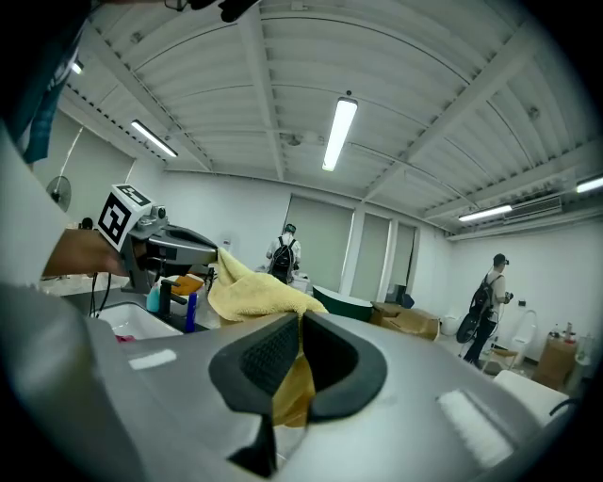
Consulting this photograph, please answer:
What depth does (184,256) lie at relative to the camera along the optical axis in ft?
0.570

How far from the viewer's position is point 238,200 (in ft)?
10.921

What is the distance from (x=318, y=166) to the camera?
269.2cm

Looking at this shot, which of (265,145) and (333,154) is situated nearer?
(333,154)

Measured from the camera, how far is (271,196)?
11.055 ft

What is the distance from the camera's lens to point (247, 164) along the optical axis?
3062mm

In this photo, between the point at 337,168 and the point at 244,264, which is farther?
the point at 244,264

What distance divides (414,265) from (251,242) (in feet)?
14.283

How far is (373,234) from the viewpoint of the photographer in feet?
11.395

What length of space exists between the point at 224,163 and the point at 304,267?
10.931ft

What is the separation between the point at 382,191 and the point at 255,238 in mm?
3162

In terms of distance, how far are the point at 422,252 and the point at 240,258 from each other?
4818 millimetres

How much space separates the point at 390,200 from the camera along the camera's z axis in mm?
3154

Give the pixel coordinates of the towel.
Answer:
(250, 295)

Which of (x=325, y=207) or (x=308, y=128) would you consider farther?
(x=325, y=207)

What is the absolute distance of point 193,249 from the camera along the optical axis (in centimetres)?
18.1

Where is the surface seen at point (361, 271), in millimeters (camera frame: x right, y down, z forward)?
(1538, 785, 3363)

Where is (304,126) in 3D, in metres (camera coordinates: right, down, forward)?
(0.071, -1.653, 1.744)
